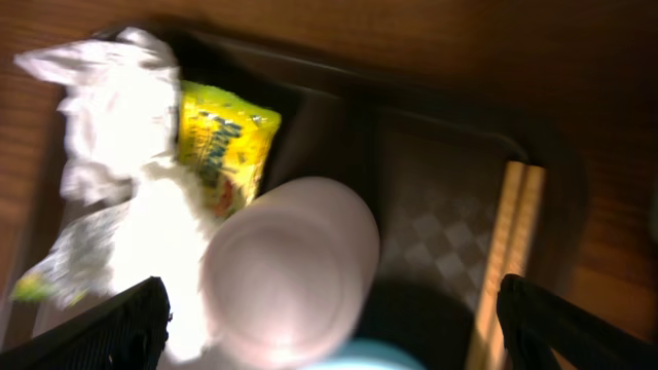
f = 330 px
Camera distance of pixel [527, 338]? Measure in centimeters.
approximately 7.9 centimeters
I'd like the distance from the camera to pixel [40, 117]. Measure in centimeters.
approximately 21.5 centimeters
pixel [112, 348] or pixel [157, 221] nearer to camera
pixel [112, 348]
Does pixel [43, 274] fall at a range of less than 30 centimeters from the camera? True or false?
true
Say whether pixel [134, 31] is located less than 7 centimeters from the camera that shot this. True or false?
false
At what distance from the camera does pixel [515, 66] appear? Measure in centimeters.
approximately 18.3 centimeters
